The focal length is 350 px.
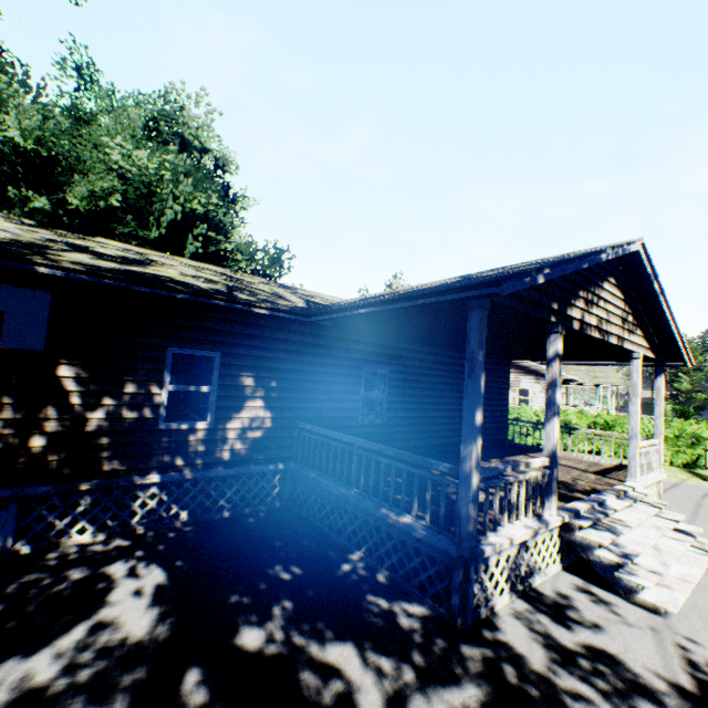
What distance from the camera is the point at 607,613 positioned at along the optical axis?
17.5ft

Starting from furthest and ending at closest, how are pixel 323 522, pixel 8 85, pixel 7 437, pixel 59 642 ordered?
pixel 8 85 > pixel 323 522 > pixel 7 437 > pixel 59 642

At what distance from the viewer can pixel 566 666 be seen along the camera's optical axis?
4.23 metres

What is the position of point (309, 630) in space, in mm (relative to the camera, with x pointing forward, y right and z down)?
(4500, -570, 3509)

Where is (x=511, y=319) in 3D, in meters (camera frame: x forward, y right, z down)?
(6.33, 2.82, -0.62)

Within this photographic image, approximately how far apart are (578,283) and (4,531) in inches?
428

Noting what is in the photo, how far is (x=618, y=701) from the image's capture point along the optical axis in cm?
379

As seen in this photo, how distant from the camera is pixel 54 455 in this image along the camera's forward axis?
234 inches

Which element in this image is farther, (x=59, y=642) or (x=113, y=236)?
(x=113, y=236)

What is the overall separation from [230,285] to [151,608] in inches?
248

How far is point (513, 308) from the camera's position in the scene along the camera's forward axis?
5469mm

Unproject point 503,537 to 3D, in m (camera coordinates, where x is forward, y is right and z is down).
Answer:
(5.19, 2.20, 2.68)

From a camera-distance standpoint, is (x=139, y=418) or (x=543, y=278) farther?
(x=139, y=418)

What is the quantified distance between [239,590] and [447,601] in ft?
9.83

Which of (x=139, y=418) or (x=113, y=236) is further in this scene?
(x=113, y=236)

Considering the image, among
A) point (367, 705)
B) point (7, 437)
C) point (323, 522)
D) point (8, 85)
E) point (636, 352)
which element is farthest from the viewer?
point (8, 85)

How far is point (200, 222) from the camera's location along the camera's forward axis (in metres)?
26.7

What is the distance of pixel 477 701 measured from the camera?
3656 mm

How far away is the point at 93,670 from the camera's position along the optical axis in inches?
145

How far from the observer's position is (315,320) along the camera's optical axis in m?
7.36

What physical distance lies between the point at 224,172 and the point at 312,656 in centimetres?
3981

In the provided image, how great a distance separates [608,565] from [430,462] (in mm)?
3703

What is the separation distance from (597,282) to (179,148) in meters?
37.8
